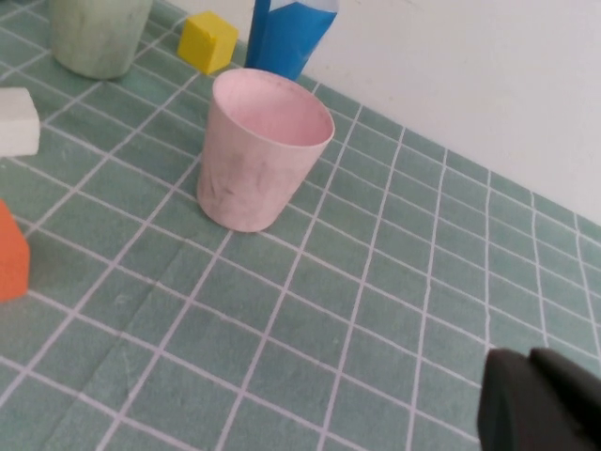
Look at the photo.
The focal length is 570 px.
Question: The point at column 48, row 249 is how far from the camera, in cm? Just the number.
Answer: 31.8

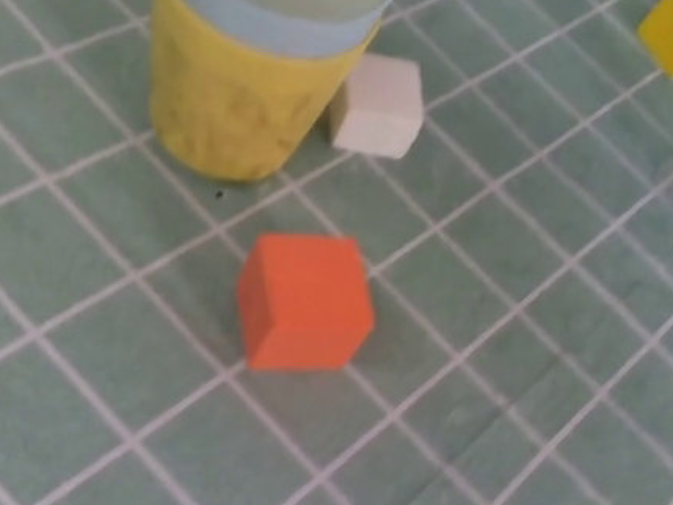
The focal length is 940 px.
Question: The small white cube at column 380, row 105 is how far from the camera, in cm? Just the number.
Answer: 38.9

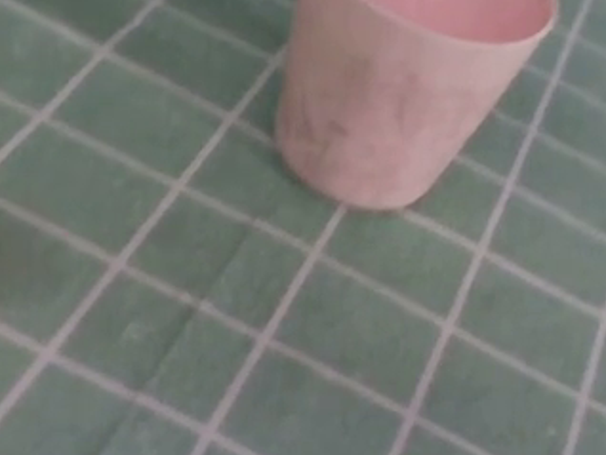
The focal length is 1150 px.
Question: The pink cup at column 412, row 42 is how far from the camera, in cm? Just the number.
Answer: 32.3

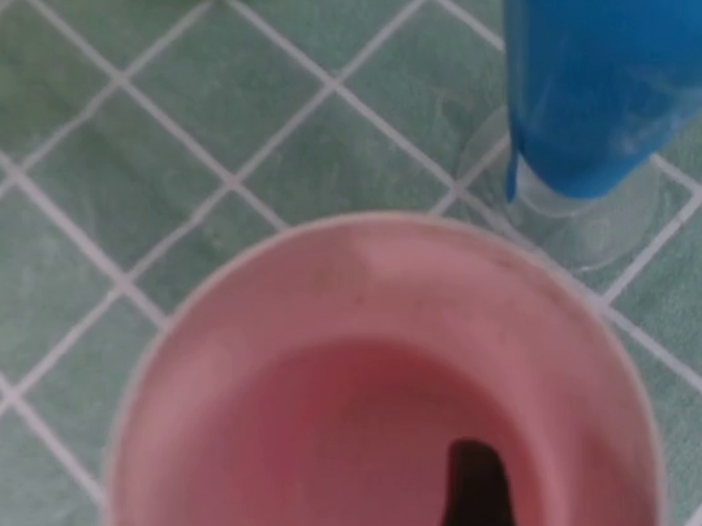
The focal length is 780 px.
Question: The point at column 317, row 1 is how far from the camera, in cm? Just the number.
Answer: 25.0

